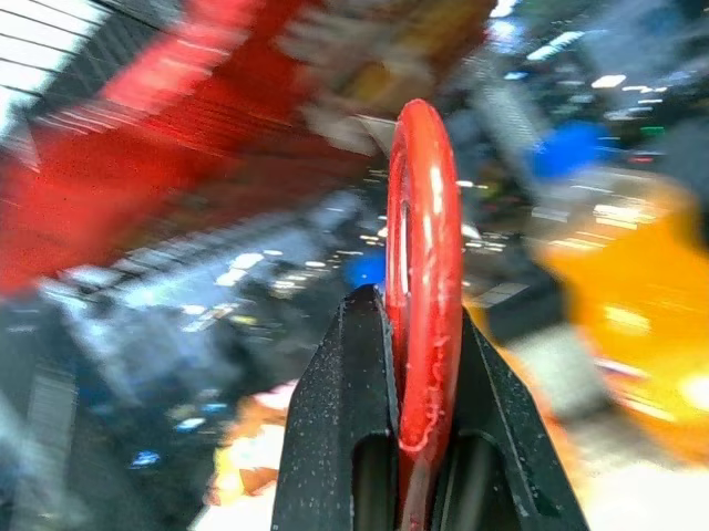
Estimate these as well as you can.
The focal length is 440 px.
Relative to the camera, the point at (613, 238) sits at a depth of 168 mm.
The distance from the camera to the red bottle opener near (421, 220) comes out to 57 mm.
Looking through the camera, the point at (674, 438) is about 189 mm away.
